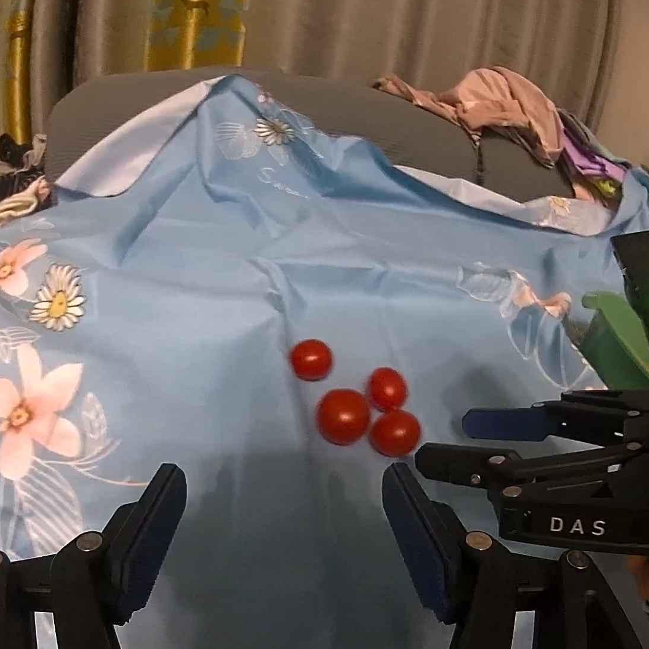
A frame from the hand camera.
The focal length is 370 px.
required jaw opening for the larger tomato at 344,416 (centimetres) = 3.1
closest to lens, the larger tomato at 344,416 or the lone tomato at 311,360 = larger tomato
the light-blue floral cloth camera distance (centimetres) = 24.4
